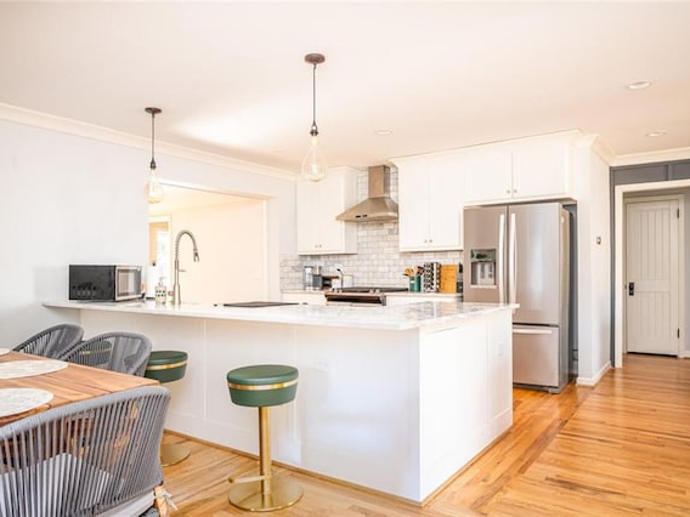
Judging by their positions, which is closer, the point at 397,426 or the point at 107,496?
the point at 107,496

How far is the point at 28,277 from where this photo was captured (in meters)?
3.83

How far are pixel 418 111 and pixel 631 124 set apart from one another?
6.26 ft

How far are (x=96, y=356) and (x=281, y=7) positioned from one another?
1.92 m

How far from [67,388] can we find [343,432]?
142cm

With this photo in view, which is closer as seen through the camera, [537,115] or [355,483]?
[355,483]

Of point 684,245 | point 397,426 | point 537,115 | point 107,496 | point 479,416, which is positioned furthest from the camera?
point 684,245

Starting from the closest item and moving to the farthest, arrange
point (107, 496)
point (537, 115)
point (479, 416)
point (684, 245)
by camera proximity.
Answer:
point (107, 496) → point (479, 416) → point (537, 115) → point (684, 245)

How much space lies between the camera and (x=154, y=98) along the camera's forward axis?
3494mm

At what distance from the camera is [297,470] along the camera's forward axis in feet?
9.15

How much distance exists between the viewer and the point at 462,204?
519 cm

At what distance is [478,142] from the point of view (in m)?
4.87

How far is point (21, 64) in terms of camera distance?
2.90 m

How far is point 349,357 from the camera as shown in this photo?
104 inches

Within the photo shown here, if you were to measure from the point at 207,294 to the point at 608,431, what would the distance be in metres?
5.20

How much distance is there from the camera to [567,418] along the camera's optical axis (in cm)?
377

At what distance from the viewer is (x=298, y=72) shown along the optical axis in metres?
3.02

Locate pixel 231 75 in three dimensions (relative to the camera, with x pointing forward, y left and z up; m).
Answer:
(3.08, 0.70, 1.13)

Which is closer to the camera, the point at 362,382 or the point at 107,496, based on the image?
the point at 107,496

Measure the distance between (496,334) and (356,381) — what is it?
3.91 ft

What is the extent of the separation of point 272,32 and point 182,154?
275 centimetres

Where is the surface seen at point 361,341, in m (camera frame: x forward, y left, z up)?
(2.59, -0.08, -0.43)

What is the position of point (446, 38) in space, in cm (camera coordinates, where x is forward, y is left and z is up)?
(261, -53, 114)
